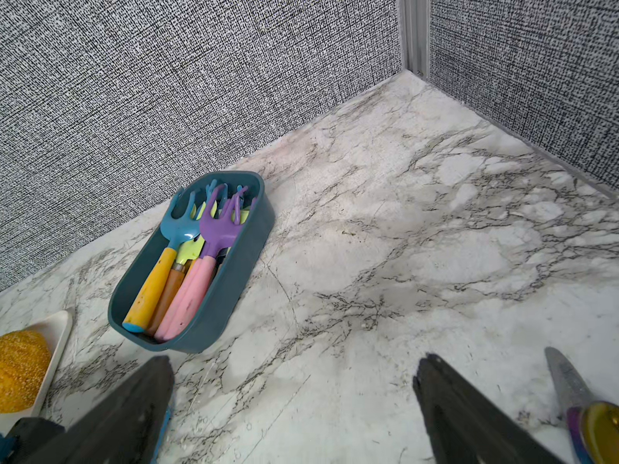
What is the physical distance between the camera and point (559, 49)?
0.299 metres

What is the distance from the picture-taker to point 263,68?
1.495ft

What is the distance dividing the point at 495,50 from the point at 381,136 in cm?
17.4

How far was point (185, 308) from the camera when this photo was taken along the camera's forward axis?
0.294m

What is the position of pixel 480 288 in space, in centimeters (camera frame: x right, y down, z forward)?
(16.4, 5.0, 26.3)

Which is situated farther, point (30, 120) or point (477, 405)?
point (30, 120)

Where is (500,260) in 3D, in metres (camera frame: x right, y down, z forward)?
(0.189, 0.026, 0.272)

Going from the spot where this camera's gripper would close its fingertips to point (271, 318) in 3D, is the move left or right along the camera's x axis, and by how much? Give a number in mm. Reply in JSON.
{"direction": "left", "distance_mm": 42}

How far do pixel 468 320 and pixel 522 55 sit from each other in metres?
0.317

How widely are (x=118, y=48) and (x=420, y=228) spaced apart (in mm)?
497

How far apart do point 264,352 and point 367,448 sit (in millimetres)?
129

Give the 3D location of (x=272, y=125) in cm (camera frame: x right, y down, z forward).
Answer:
(-7.6, -20.2, 52.0)

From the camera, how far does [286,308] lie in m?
0.315

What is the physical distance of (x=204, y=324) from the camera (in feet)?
0.922

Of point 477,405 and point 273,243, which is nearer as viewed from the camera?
point 477,405

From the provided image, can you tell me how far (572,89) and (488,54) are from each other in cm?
12.2

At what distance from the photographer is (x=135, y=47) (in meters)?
0.377

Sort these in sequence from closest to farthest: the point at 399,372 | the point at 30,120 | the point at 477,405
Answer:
the point at 477,405 → the point at 399,372 → the point at 30,120

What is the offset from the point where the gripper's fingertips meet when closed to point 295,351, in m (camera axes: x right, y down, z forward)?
(-0.011, 0.073, 0.189)

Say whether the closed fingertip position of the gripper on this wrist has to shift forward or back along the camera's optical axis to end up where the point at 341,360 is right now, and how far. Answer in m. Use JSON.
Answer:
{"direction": "forward", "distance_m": 0.169}

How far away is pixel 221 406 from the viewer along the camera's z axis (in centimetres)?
27.7

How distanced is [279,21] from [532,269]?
1.548 ft

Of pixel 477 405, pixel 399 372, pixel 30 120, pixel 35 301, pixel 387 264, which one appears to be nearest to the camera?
pixel 477 405

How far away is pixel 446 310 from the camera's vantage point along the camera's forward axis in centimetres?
26.2

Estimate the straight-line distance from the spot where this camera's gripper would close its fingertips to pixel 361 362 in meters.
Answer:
0.186

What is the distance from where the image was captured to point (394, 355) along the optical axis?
255 millimetres

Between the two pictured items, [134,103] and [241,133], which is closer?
[134,103]
